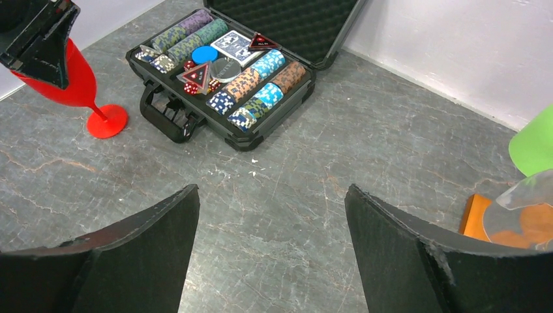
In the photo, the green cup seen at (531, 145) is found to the right of the gripper.
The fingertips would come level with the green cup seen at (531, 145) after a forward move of 11.0 cm.
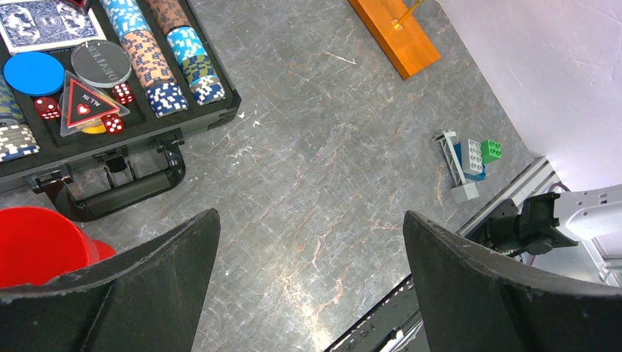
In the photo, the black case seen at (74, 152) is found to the left of the gripper.
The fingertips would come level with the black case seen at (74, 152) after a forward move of 15.2 cm.
